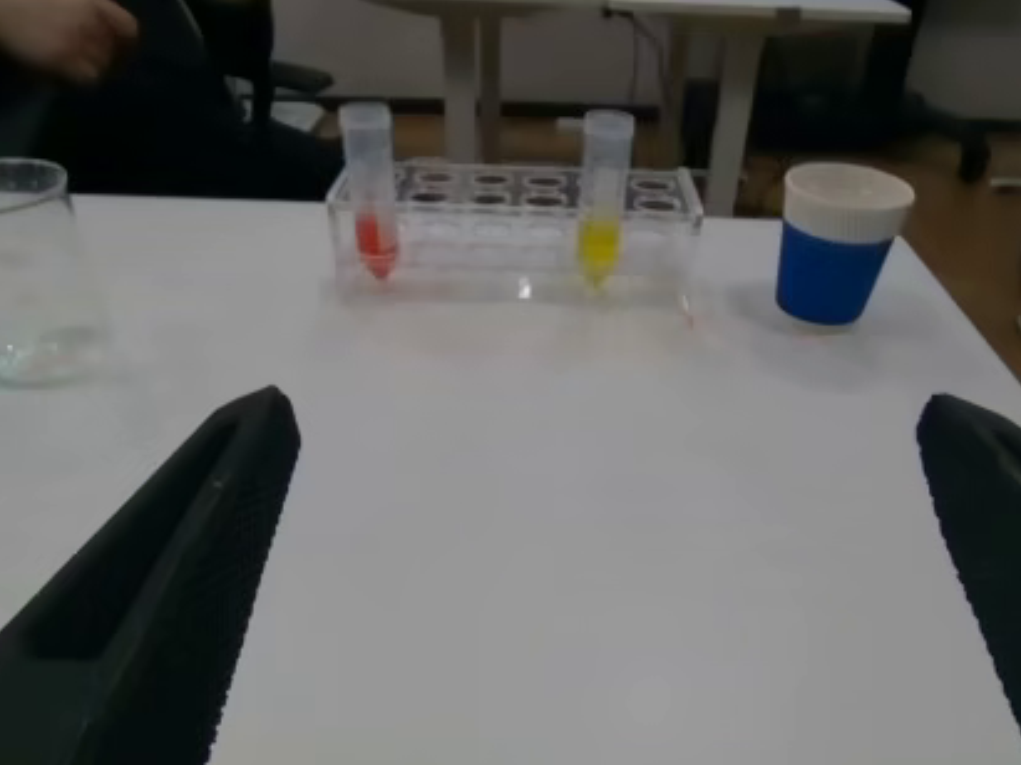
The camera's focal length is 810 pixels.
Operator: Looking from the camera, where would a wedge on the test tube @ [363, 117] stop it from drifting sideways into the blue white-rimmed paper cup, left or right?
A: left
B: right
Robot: B
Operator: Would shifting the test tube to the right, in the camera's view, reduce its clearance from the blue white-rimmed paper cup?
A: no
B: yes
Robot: B
